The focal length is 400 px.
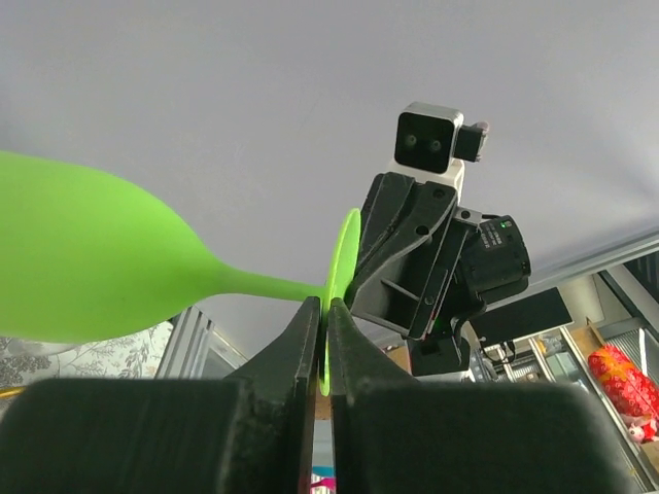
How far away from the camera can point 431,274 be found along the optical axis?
263 mm

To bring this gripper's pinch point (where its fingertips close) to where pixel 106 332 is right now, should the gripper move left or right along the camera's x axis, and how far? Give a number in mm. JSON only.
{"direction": "left", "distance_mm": 84}

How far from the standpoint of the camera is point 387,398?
0.034 meters

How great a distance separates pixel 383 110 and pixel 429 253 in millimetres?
378

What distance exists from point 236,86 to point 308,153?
0.140 meters

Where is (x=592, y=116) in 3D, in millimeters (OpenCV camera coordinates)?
(384, -200, 584)

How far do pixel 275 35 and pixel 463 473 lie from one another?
57.6 cm

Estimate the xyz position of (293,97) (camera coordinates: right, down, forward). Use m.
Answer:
(-0.054, -0.220, 0.565)

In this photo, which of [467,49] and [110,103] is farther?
[110,103]

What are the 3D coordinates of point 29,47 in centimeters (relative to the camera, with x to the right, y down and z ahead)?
(-39.6, -26.8, 51.9)

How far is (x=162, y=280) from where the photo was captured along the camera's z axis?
155 millimetres

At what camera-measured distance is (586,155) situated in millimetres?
623

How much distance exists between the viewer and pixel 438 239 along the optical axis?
0.856 ft

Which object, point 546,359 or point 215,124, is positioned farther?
point 546,359

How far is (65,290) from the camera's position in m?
0.143

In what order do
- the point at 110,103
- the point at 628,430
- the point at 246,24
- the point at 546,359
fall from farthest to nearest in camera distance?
the point at 546,359, the point at 628,430, the point at 110,103, the point at 246,24

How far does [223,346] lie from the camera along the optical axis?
870 mm

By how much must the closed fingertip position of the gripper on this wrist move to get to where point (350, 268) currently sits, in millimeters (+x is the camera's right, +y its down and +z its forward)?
(13, -11, 42)

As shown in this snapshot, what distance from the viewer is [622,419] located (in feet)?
10.126

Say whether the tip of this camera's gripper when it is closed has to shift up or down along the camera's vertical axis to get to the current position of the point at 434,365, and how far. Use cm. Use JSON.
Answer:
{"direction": "down", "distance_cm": 8.8}

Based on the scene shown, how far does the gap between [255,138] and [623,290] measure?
4.273m

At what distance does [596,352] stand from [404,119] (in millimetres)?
3943

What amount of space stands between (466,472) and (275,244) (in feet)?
2.330

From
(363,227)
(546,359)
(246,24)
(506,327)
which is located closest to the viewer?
(363,227)

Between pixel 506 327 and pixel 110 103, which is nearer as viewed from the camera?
pixel 110 103

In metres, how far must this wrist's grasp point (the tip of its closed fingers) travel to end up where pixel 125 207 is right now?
0.086

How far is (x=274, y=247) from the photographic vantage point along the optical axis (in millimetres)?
734
